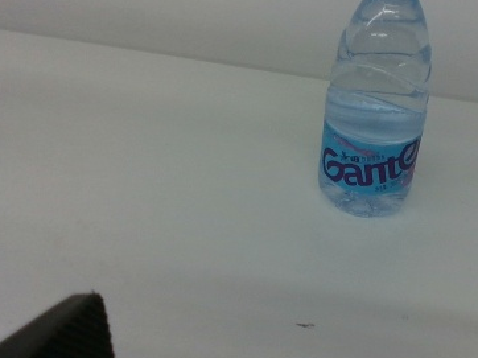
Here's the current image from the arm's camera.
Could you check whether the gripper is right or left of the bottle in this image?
left
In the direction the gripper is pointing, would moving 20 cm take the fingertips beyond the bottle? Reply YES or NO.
NO
